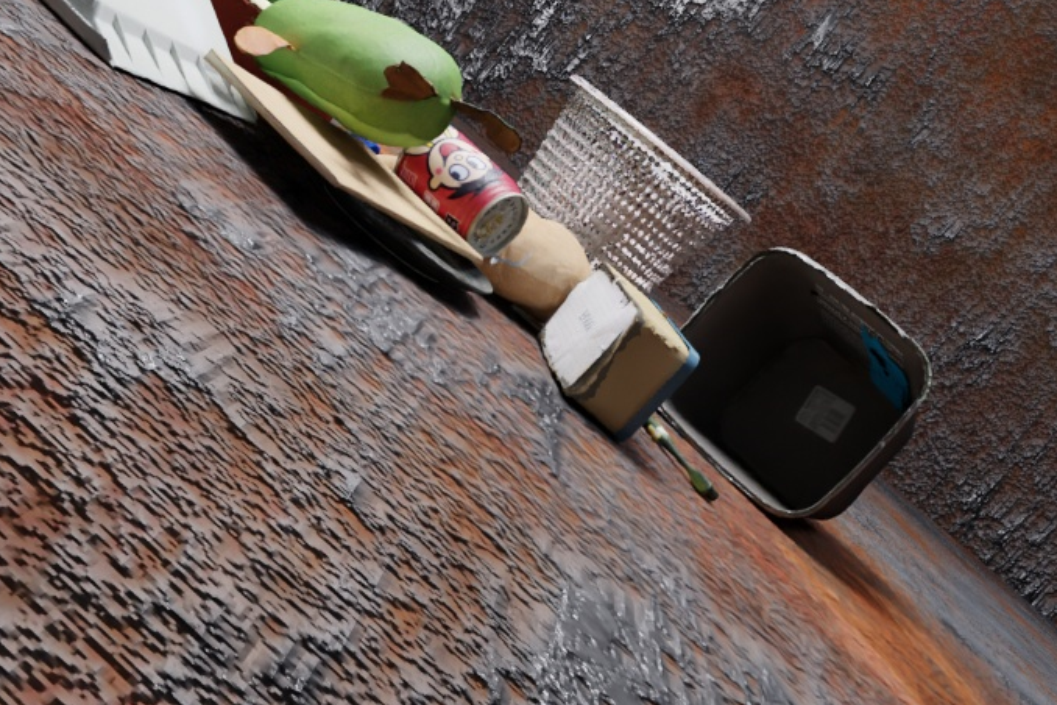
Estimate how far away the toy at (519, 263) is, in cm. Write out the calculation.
Edges: (401, 157), (555, 309)
True span ≈ 18.0 cm
Span in the image = sqrt((555 - 401)^2 + (309 - 157)^2) = 216 px
Focal length ≈ 1430 px
Distance from the camera = focal length * true span / span in the image = 1430 * 18.0 / 216 = 119.2 cm
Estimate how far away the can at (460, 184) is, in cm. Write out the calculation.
Edges: (403, 154), (503, 249)
True span ≈ 10.6 cm
Span in the image = sqrt((503 - 403)^2 + (249 - 154)^2) = 138 px
Distance from the camera = focal length * true span / span in the image = 1430 * 10.6 / 138 = 109.8 cm
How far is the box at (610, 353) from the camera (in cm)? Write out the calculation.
Edges: (564, 298), (668, 398)
True span ≈ 10.7 cm
Span in the image = sqrt((668 - 564)^2 + (398 - 298)^2) = 144 px
Distance from the camera = focal length * true span / span in the image = 1430 * 10.7 / 144 = 106.3 cm
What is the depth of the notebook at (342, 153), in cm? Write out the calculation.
Edges: (209, 64), (481, 257)
True span ≈ 23.2 cm
Span in the image = sqrt((481 - 209)^2 + (257 - 64)^2) = 334 px
Distance from the camera = focal length * true span / span in the image = 1430 * 23.2 / 334 = 99.3 cm
